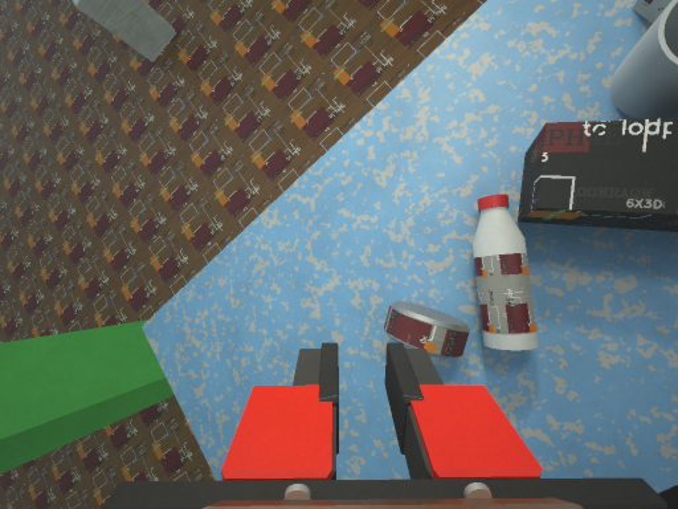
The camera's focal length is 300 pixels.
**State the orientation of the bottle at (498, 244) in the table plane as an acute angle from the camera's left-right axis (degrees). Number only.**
85

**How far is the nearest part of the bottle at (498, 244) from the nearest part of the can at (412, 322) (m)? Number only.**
0.015

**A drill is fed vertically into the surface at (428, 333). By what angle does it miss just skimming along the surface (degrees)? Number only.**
84

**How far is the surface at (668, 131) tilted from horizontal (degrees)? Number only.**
0

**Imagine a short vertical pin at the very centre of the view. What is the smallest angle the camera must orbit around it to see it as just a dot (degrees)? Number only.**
20

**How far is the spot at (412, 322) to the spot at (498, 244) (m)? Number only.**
0.117

